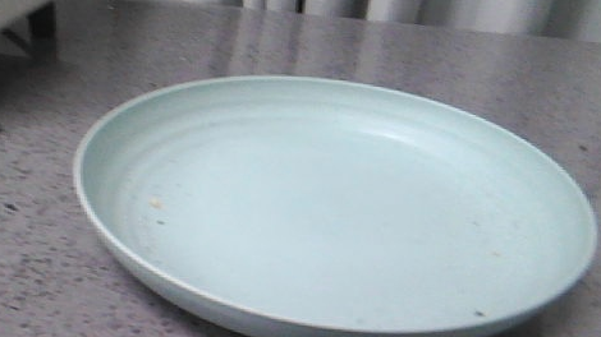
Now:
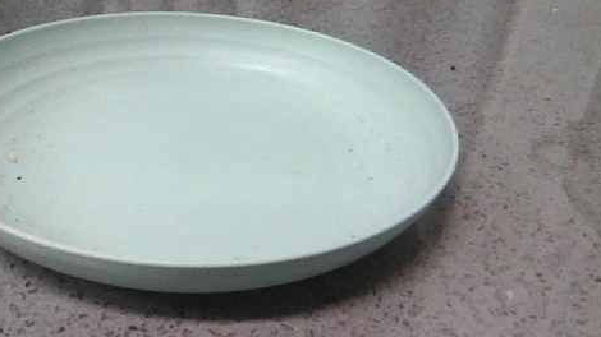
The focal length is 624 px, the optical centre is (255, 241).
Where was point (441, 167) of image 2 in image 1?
[576, 252]
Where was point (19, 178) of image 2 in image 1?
[161, 222]
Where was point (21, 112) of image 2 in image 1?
[164, 161]
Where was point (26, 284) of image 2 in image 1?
[163, 323]
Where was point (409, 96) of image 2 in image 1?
[541, 175]
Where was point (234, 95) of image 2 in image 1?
[360, 159]
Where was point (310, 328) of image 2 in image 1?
out of view
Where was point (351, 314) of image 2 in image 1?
out of view
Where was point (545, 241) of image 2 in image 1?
out of view
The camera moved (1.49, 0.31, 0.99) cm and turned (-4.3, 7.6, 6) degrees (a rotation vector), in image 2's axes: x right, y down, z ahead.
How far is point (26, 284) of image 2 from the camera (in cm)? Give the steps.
Match in image 1: (163, 323)
Lens distortion: small
Without the rotation = (163, 323) rotated by (4.3, -7.6, -6) degrees = (84, 291)
Parallax in x = 84 − 26 = 58 px
Pixels from centre = 84 − 255 = -171 px
Depth = (focal length × move right − pixels from centre × move ahead) / parallax = (624 × 1.49 − (-171) × 0.99) / 58 = (929.76 − (-169.29)) / 58 = 1099.05 / 58 = 18.9 cm
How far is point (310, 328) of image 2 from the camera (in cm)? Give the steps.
Match in image 1: out of view, so can't triangulate
Depth by eye ≈ 19.0 cm
